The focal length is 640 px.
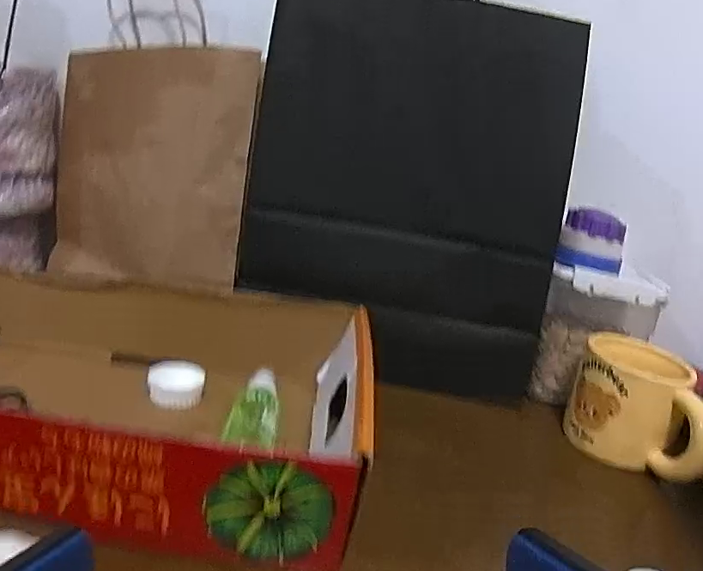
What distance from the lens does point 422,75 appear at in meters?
0.473

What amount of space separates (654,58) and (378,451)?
1.499 feet

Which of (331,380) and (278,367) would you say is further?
(278,367)

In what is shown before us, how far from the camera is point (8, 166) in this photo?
523mm

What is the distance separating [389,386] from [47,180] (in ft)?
1.251

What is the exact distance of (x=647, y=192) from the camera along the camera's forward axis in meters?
0.578

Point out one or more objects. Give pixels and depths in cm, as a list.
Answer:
- yellow mug (636,403): 42.1 cm
- green pumpkin graphic (269,506): 26.2 cm

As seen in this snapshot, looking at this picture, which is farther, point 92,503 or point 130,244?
point 130,244

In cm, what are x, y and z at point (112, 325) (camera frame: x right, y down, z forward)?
(-18.6, 2.8, 47.2)

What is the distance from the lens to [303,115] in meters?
0.489

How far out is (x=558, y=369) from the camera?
1.700ft

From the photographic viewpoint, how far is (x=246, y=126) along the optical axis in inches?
21.64

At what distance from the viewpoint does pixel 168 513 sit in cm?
26.4

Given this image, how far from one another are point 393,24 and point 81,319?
33.6cm

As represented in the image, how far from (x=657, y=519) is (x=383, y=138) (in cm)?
33.8

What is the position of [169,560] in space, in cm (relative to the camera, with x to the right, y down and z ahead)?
(-8.5, 12.7, 26.9)

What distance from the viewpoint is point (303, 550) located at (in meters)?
0.269

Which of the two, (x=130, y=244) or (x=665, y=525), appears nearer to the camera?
(x=665, y=525)
